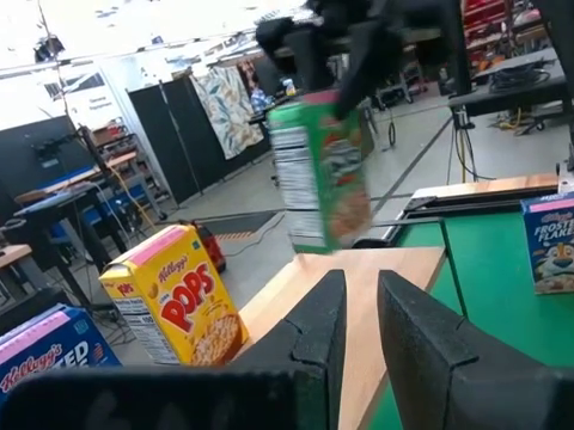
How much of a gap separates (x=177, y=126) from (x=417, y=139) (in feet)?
10.198

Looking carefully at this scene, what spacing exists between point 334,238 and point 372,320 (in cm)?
7.9

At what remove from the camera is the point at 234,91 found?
568.8 centimetres

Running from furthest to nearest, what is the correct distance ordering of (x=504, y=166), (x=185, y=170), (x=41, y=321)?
(x=185, y=170)
(x=504, y=166)
(x=41, y=321)

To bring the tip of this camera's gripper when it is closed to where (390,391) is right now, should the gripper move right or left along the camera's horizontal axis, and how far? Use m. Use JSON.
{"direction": "right", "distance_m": 0.096}

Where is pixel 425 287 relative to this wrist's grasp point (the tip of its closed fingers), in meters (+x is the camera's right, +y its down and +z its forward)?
(0.104, 0.046, 0.233)

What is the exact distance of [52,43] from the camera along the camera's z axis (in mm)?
4552

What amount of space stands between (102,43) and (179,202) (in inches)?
82.94

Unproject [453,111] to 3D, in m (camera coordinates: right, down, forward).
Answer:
(0.516, -0.320, 1.151)

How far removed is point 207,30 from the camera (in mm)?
5407

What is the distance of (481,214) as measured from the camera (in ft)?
2.361

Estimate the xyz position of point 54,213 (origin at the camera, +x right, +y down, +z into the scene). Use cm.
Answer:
(-177.0, -1.3, 314.2)

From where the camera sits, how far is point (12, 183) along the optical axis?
119.88 inches

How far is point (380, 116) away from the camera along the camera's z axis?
5855mm

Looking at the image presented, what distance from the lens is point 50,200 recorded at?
10.277 feet

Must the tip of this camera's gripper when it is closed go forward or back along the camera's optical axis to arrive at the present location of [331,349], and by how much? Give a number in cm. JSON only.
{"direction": "back", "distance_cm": 4.4}

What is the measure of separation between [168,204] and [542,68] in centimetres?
483.7

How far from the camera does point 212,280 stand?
34.8cm

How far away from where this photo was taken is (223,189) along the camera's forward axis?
5.591 meters

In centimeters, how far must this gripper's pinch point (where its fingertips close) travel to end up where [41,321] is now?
21.9

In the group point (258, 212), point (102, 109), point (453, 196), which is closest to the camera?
point (453, 196)

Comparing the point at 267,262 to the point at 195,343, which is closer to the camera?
the point at 195,343

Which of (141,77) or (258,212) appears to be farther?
(141,77)

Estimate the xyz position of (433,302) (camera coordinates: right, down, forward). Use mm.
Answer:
(31, 19, 80)

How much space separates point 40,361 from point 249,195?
15.334 ft

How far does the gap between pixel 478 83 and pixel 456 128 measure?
150 millimetres
